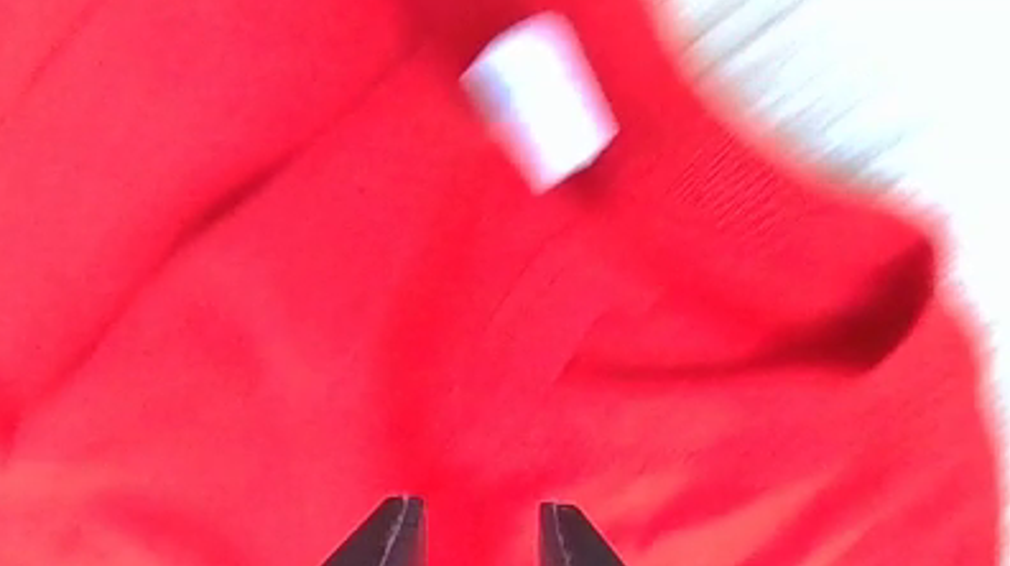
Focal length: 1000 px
> Relative to the white label, is the red cloth @ [113, 253] on the left or the right in the image?
left
> Is the white label wider than what fits between fingers that open to 2 in? True or false?
false
> Up or down: where is the white label in the image relative to the red cloth @ [113, 253]?
up
